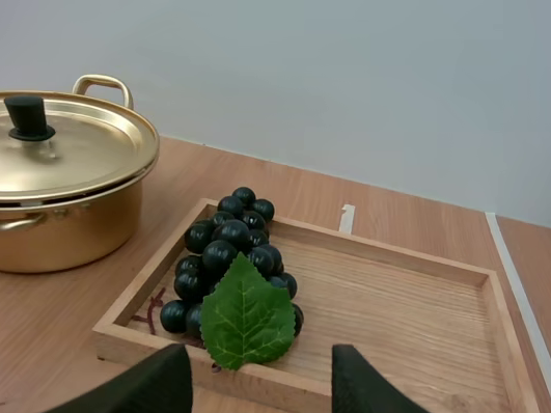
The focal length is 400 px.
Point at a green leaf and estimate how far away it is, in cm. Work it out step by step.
Position in the image: (244, 313)
Opposite edges: (213, 363), (275, 286)
Apparent size = √((275 − 213)² + (363 − 286)²) = 99 px
True size ≈ 5.3 cm
Depth = focal length × true size / apparent size = 400 × 5.3 / 99 = 21.4 cm
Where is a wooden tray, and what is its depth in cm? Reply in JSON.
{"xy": [408, 311], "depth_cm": 30.5}
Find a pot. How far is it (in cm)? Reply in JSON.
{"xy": [56, 197], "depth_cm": 23.8}
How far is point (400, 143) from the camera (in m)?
0.45
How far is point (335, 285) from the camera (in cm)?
31.4
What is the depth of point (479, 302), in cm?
32.8
